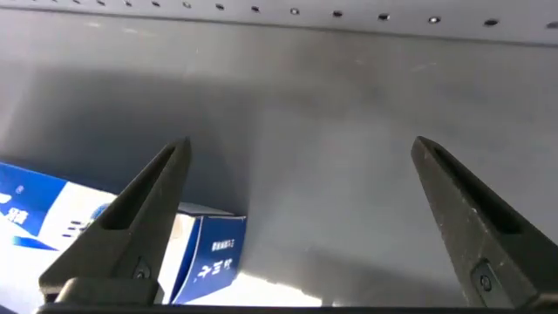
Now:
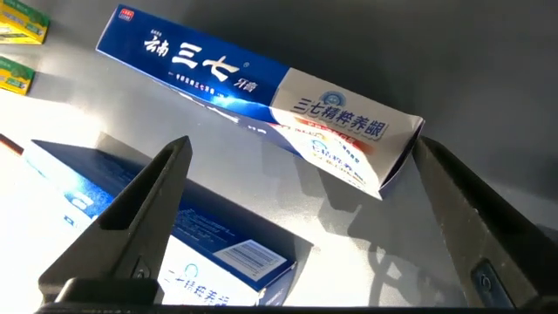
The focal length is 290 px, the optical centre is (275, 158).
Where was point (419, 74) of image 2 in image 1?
[205, 170]
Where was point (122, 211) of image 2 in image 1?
on the gripper
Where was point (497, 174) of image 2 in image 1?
[269, 272]
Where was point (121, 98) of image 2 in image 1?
out of view
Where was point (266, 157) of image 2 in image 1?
hidden
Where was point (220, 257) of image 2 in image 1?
out of view
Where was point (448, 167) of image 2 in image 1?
on the gripper
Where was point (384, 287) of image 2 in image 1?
out of view
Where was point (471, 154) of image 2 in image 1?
[248, 253]
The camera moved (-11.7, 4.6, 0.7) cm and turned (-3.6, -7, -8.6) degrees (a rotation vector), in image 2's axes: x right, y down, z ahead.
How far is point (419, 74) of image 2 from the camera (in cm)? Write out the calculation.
Match in image 1: (205, 170)
Lens distortion: small
With the camera's turn undone = (205, 170) rotated by (3.6, 7, 8.6) degrees = (242, 144)
Shift in x = 242 - 419 = -177 px
Pixels from centre = 242 - 275 = -33 px
Depth = (focal length · move right - pixels from centre · move ahead) / shift = (290 · (-11.7) - (-33) · 0.7) / (-177) = (-3393 - (-23.1)) / (-177) = -3369.9 / (-177) = 19.0 cm
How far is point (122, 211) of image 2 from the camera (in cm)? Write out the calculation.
Match in image 1: it moves with the camera, so can't triangulate
Depth by eye ≈ 8.6 cm
